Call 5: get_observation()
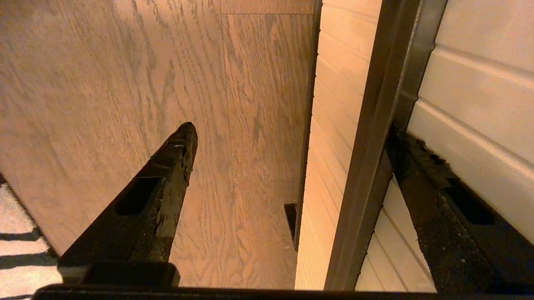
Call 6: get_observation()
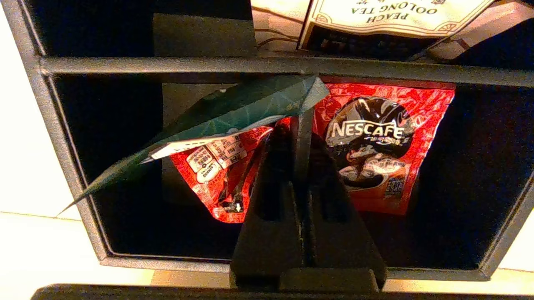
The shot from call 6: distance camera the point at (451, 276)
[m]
The depth is 0.165m.
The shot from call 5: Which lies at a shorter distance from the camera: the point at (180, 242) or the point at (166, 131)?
Going with the point at (166, 131).
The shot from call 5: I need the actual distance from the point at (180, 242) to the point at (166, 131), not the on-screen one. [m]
Roughly 0.247m in a straight line.
